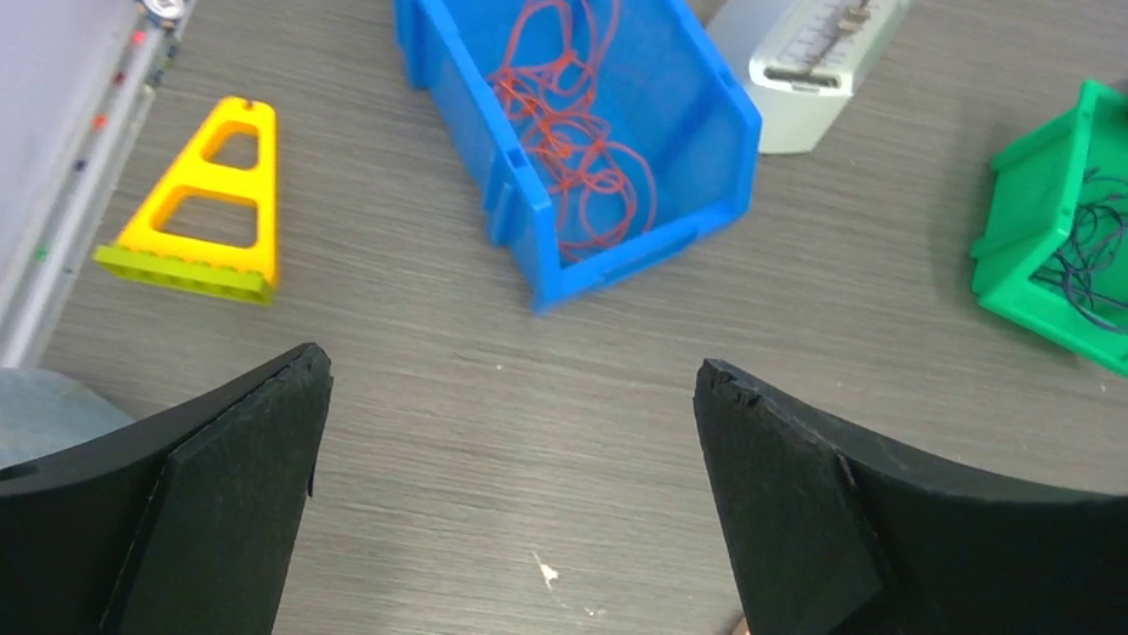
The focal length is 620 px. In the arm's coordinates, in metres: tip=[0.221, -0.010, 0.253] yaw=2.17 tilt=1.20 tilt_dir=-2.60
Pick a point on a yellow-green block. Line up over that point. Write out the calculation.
Yellow-green block: pixel (137, 266)
Going straight down, the gripper lands at: (456, 451)
Error right in the image ≈ -0.191 m
Error up in the image ≈ 0.100 m
Image right, in the arm's axes = (cos(yaw), sin(yaw)) = (cos(2.17), sin(2.17)) = (-0.564, 0.826)
Image up, in the arm's axes = (-sin(yaw), cos(yaw)) = (-0.826, -0.564)
Move = error right × image right + error up × image up = -0.191 × (-0.564, 0.826) + 0.100 × (-0.826, -0.564) = (0.025, -0.214) m
New position = tip + move = (0.221, -0.010) + (0.025, -0.214) = (0.246, -0.224) m
Length of the move = √(0.025² + (-0.214)²) = 0.215 m
Lined up before moving (within 0.02 m)? 0.215 ≥ 0.02, so no
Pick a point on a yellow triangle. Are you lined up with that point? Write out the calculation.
Yellow triangle: pixel (196, 176)
Going straight down, the gripper lands at: (456, 451)
Error right in the image ≈ -0.173 m
Error up in the image ≈ 0.168 m
Image right, in the arm's axes = (cos(yaw), sin(yaw)) = (cos(2.17), sin(2.17)) = (-0.564, 0.826)
Image up, in the arm's axes = (-sin(yaw), cos(yaw)) = (-0.826, -0.564)
Move = error right × image right + error up × image up = -0.173 × (-0.564, 0.826) + 0.168 × (-0.826, -0.564) = (-0.041, -0.238) m
New position = tip + move = (0.221, -0.010) + (-0.041, -0.238) = (0.180, -0.248) m
Length of the move = √((-0.041)² + (-0.238)²) = 0.242 m
Lined up (within 0.02 m)? 0.242 ≥ 0.02, so no
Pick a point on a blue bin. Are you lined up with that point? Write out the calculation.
Blue bin: pixel (672, 102)
Going straight down, the gripper lands at: (456, 451)
Error right in the image ≈ 0.130 m
Error up in the image ≈ 0.217 m
Image right, in the arm's axes = (cos(yaw), sin(yaw)) = (cos(2.17), sin(2.17)) = (-0.564, 0.826)
Image up, in the arm's axes = (-sin(yaw), cos(yaw)) = (-0.826, -0.564)
Move = error right × image right + error up × image up = 0.130 × (-0.564, 0.826) + 0.217 × (-0.826, -0.564) = (-0.253, -0.015) m
New position = tip + move = (0.221, -0.010) + (-0.253, -0.015) = (-0.032, -0.025) m
Length of the move = √((-0.253)² + (-0.015)²) = 0.253 m
Lined up (within 0.02 m)? 0.253 ≥ 0.02, so no
